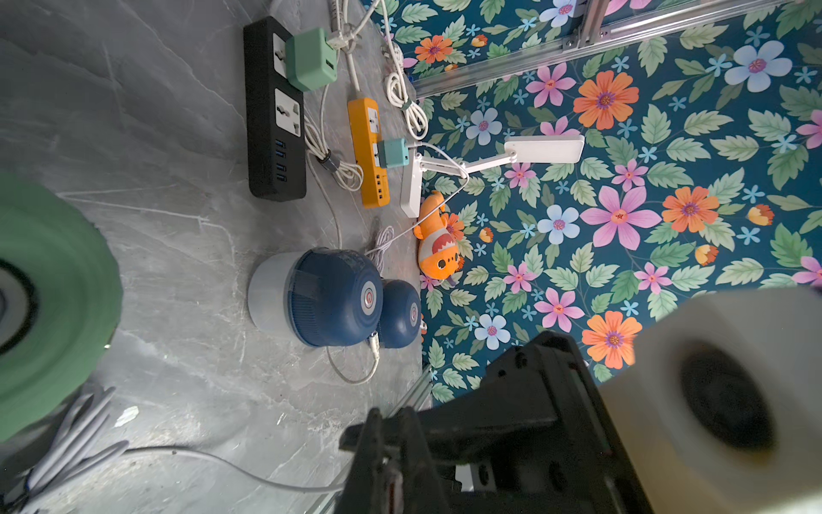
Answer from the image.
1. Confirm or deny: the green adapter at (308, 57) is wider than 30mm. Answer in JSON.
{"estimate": true}
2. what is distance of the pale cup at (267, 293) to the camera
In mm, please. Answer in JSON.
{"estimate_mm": 261}
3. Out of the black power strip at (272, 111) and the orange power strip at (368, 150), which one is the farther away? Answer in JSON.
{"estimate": "orange power strip"}
